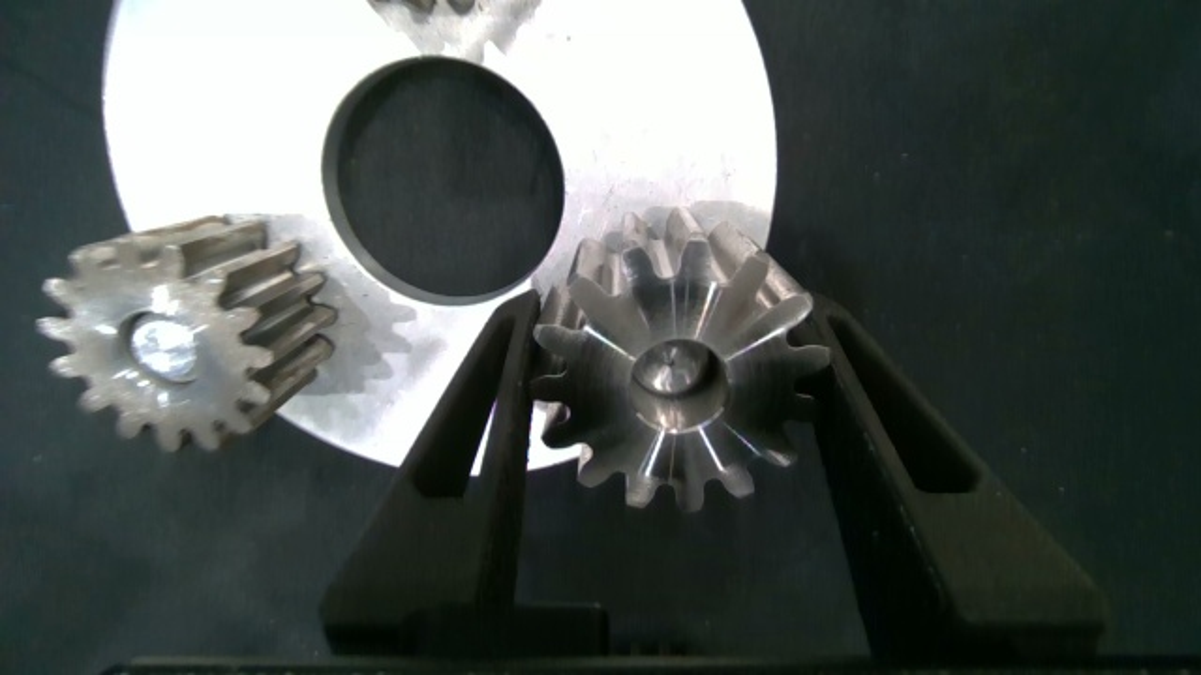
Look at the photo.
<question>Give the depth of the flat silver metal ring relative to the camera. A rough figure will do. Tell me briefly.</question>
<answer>12 cm or so.</answer>
